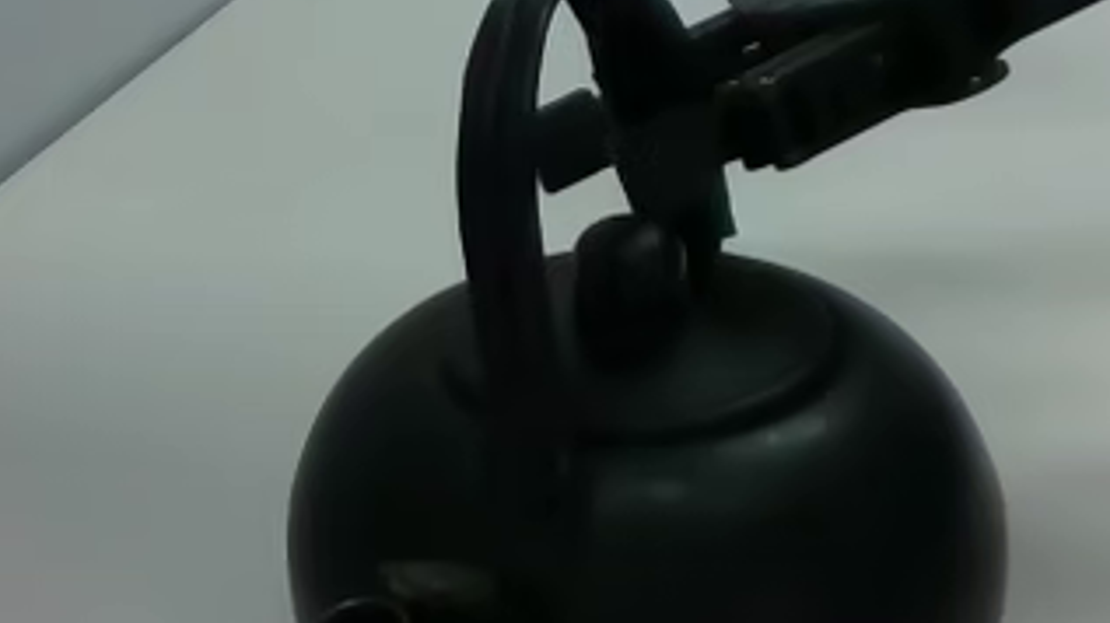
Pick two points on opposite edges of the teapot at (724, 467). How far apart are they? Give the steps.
Real span ≈ 12.1 cm
Edge pixels: (391, 329), (1002, 583)
Span in pixels = sqrt((1002 - 391)^2 + (583 - 329)^2) = 662 px
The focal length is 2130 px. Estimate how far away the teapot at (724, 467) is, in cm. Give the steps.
Depth = focal length * real span / span in pixels = 2130 * 12.1 / 662 = 38.9 cm
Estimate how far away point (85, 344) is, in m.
0.609
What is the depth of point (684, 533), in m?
0.356
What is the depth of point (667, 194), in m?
0.419
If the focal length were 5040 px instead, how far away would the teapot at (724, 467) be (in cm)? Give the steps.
Depth = focal length * real span / span in pixels = 5040 * 12.1 / 662 = 92.1 cm
